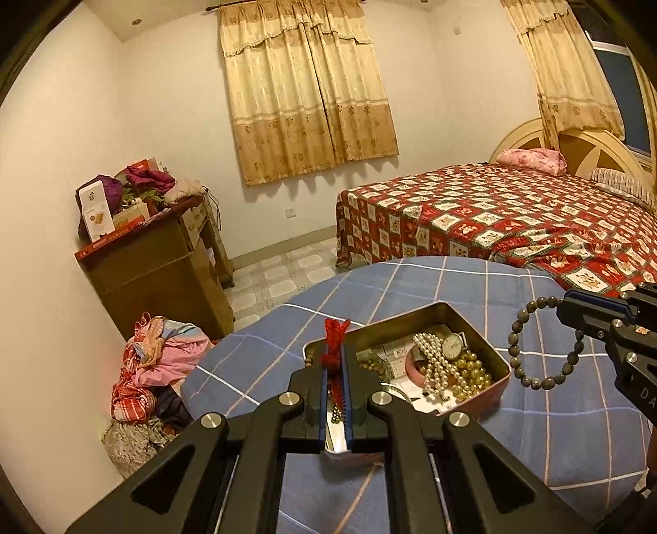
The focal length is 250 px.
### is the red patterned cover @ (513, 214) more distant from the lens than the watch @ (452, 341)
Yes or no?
Yes

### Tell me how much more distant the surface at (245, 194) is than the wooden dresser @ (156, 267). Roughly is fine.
~109 cm

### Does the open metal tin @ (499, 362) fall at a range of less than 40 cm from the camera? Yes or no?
Yes

